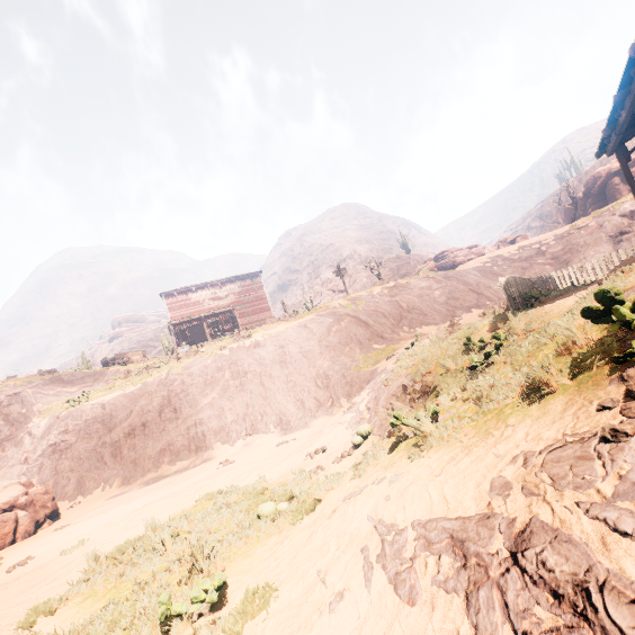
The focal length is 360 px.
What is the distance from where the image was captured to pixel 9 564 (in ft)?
29.8

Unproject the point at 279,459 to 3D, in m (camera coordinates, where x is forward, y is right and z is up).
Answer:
(10.61, -1.11, -4.26)

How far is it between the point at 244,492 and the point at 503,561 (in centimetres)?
711

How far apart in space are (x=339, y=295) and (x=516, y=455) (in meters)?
50.0

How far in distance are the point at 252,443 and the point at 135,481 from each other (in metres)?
5.35

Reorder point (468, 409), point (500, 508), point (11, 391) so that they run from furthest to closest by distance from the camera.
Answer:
point (11, 391) > point (468, 409) > point (500, 508)

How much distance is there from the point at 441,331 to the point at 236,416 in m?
11.9

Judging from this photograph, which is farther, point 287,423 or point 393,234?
point 393,234

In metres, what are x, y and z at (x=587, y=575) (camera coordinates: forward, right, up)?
(1.81, 1.44, -1.38)

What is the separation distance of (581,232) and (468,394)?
3050cm

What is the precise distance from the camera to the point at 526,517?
91.4 inches

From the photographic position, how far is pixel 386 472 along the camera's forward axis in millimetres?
4632

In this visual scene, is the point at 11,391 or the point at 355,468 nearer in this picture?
the point at 355,468

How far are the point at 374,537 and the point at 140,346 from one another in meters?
69.9

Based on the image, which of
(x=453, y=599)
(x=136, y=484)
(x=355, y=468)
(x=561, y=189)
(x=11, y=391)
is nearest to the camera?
(x=453, y=599)

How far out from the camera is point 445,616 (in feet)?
7.39

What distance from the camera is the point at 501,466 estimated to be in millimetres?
2949

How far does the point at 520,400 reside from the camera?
12.6ft

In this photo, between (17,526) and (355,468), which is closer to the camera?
(355,468)

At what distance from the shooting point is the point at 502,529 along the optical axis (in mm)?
2370

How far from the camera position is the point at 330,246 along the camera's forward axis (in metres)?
70.3

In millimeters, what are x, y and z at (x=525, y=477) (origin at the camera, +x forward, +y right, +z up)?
(2666, 1603, -1238)

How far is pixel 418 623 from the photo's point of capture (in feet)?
7.92
